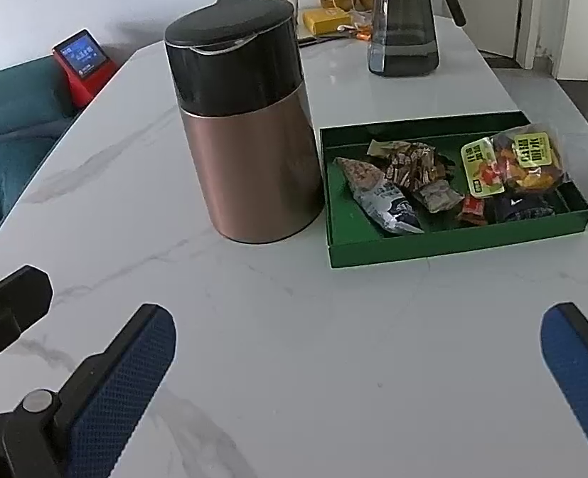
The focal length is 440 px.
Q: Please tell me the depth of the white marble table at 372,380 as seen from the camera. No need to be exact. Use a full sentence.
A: The white marble table at 372,380 appears at a camera distance of 366 millimeters.
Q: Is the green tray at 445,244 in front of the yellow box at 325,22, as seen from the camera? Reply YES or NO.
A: YES
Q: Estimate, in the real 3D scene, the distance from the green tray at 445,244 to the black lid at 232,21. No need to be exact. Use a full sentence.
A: Taking depth into account, the green tray at 445,244 and the black lid at 232,21 are 304 millimeters apart.
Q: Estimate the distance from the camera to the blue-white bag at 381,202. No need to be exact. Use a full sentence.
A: The blue-white bag at 381,202 sits 483 millimeters from the camera.
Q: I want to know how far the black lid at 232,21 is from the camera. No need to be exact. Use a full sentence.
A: Along the camera's viewing axis, the black lid at 232,21 is 352 millimeters out.
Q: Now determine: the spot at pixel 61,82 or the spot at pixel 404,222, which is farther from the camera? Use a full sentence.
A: In this photo, of the spot at pixel 61,82 and the spot at pixel 404,222, the more distant one is the spot at pixel 61,82.
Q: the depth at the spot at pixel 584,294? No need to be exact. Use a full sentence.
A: The distance from the camera to the spot at pixel 584,294 comes out to 374 millimeters.
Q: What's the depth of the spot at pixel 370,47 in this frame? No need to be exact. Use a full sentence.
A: Seen from the camera, the spot at pixel 370,47 lies at a depth of 725 millimeters.
